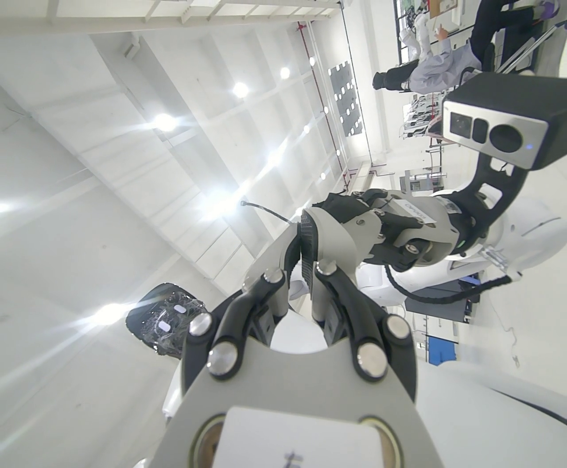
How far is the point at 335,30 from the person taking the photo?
6199mm

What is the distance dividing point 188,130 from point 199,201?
1.74 metres

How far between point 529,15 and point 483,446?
103.67 inches

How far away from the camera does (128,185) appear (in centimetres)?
431.7

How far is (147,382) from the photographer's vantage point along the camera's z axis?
4.25m

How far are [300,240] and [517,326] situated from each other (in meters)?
3.56

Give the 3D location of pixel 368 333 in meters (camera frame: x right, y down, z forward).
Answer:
(0.021, 0.035, 0.061)

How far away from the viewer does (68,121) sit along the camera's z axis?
11.924 feet

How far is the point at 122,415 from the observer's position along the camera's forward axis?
12.326 ft

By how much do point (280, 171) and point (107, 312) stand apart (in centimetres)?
523.4

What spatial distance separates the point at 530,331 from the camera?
2.00m

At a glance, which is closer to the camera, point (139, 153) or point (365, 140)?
point (139, 153)

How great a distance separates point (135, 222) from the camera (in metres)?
4.55

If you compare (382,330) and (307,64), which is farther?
(307,64)

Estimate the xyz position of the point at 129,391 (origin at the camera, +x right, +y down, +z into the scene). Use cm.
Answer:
(-351.7, 354.8, 404.6)

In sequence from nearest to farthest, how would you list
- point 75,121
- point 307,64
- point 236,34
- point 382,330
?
1. point 382,330
2. point 75,121
3. point 236,34
4. point 307,64

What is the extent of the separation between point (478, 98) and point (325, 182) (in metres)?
7.60

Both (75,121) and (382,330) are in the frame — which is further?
(75,121)

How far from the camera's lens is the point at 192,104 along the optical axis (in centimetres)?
461.7

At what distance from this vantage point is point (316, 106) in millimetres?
7058

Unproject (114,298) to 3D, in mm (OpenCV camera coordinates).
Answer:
(-4148, 1784, 4399)

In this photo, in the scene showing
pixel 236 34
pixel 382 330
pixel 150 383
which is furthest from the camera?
pixel 236 34

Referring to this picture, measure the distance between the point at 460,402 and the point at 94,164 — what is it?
5.88m
